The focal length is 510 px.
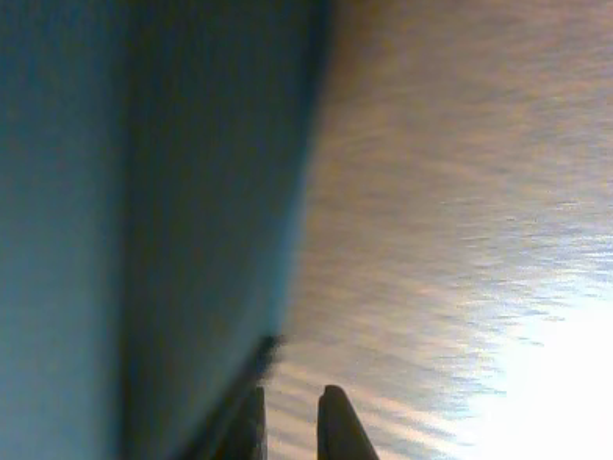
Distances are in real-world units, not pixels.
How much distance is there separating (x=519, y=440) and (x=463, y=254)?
0.184 feet

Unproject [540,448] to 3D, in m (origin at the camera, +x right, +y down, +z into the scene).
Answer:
(0.064, 0.059, 0.138)

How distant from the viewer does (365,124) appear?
123mm

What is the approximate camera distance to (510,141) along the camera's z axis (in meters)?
0.12

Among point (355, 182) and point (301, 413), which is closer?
point (355, 182)

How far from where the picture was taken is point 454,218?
125 millimetres

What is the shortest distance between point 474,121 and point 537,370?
2.60 inches

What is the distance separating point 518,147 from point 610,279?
0.04m

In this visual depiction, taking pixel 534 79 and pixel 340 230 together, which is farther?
pixel 340 230

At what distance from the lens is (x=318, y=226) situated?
135mm

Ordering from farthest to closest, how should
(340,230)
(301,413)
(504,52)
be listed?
(301,413) > (340,230) > (504,52)

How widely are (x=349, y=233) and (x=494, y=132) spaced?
43mm

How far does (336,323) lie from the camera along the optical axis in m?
0.14

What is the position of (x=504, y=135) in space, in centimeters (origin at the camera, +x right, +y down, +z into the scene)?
(4.5, -2.2, 11.6)

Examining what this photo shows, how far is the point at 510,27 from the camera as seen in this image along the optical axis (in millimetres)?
109

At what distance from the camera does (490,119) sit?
11.6 cm

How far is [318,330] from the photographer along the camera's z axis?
0.473 ft

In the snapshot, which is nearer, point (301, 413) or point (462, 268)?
point (462, 268)

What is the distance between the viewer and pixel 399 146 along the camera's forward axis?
0.402 feet

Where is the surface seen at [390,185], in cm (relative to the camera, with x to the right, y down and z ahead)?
(2.1, -1.1, 12.6)

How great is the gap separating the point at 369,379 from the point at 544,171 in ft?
0.24

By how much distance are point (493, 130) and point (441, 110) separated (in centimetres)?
1.3

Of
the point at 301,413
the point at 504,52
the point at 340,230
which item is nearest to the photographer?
the point at 504,52
